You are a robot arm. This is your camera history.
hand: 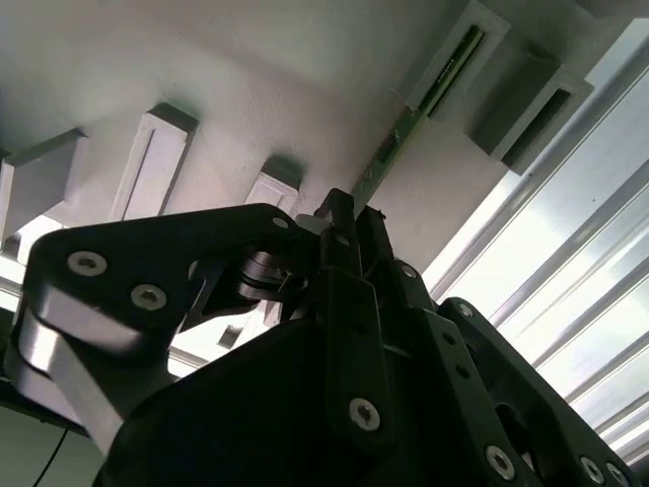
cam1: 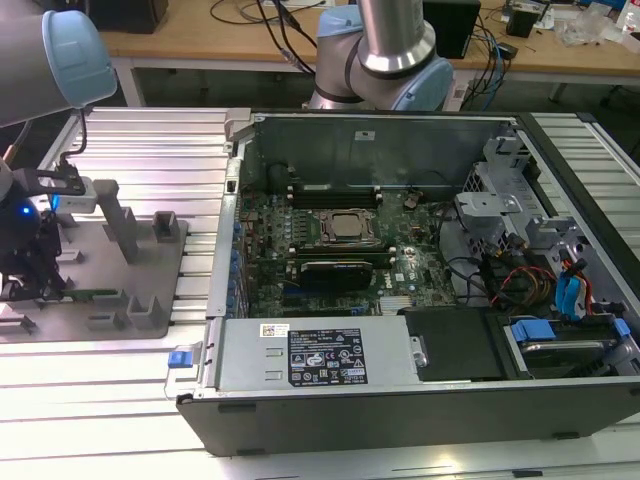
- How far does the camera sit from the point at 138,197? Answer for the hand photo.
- I'd say 16.6 cm.
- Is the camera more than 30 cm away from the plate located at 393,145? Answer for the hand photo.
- No.
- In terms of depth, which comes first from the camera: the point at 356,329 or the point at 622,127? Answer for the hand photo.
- I'd say the point at 356,329.
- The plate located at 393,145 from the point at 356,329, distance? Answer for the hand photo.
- Approximately 8.9 cm.
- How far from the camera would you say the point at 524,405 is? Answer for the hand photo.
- 9.7 cm.
